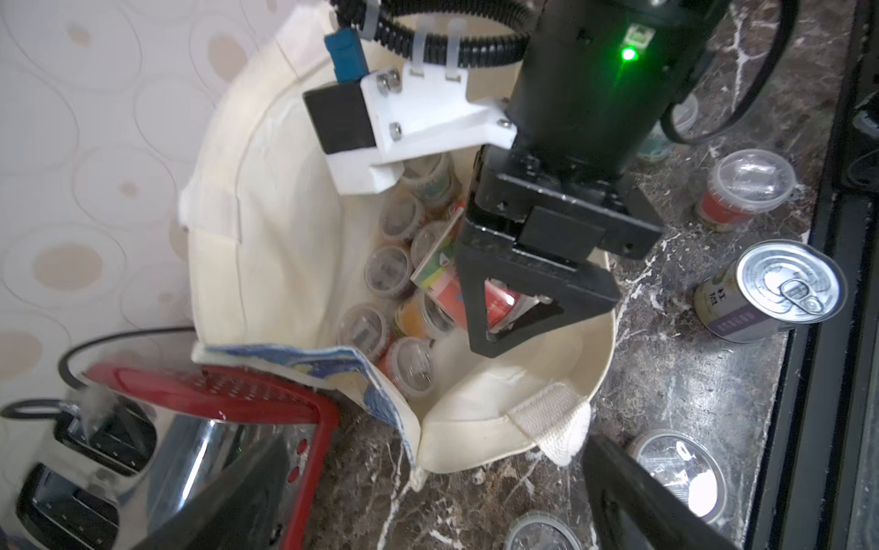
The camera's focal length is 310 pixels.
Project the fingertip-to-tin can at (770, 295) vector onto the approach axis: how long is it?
Roughly 17.5 centimeters ahead of the tips.
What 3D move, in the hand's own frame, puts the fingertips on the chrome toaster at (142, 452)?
Roughly 25.8 centimeters left, 16.4 centimeters down and 11.2 centimeters forward.
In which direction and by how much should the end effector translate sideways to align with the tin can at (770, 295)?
30.0 centimeters right, approximately.
